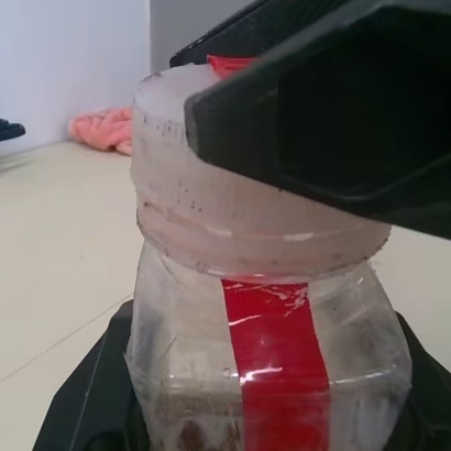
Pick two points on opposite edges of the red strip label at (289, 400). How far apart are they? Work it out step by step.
Physical size ≈ 1.1 cm
Edges: (244, 406), (329, 396)
Size in pixels = √((329 − 244)² + (406 − 396)²) = 86 px
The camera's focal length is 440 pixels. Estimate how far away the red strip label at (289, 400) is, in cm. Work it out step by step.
Distance = focal length × physical size ÷ size in pixels = 440 × 1.1 ÷ 86 = 5.6 cm
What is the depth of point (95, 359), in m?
0.071
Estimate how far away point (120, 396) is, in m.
0.063
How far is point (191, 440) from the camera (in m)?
0.061
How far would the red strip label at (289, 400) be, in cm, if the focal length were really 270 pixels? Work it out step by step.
Distance = focal length × physical size ÷ size in pixels = 270 × 1.1 ÷ 86 = 3.5 cm
